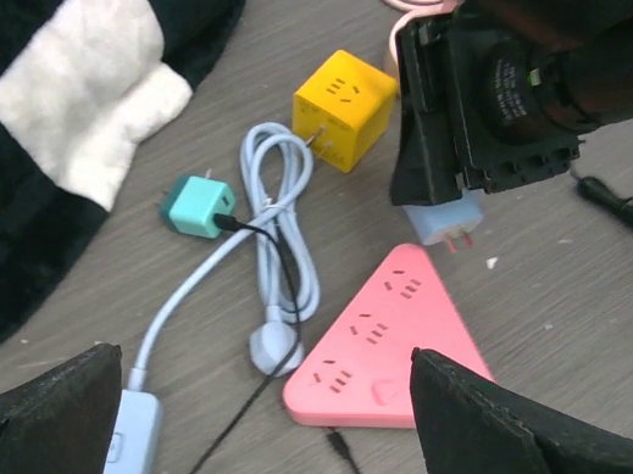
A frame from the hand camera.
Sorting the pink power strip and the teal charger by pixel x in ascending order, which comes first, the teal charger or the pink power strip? the teal charger
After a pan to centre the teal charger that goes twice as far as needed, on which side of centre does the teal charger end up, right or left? right
